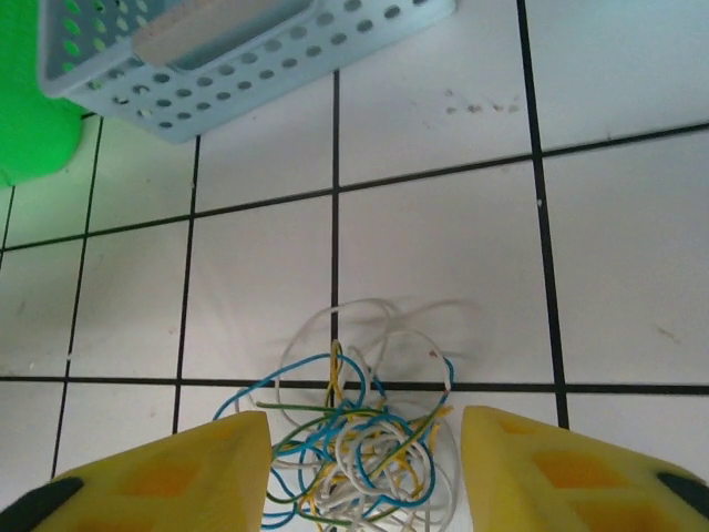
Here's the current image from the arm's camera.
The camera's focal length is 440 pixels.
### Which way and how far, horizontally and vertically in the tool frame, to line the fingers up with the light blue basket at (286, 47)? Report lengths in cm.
The gripper should go 3.7cm left and 7.5cm up.

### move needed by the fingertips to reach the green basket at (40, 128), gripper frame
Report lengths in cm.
About 22.0cm left, 2.7cm up and 24.3cm forward.

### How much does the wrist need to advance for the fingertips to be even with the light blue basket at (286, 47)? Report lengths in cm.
About 17.9cm.

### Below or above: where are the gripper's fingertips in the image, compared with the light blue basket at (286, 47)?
The gripper's fingertips appear below the light blue basket at (286, 47) in the image.

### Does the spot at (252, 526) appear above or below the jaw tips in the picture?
The spot at (252, 526) appears below the jaw tips in the picture.

